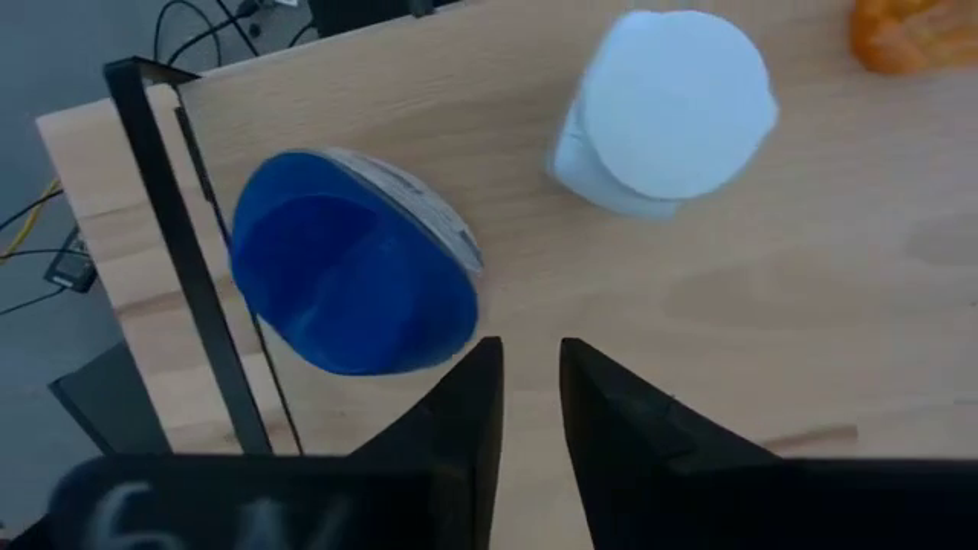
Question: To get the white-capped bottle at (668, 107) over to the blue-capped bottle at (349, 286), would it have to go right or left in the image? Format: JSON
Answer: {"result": "left"}

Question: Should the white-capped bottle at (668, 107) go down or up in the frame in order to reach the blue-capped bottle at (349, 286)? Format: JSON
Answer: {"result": "down"}

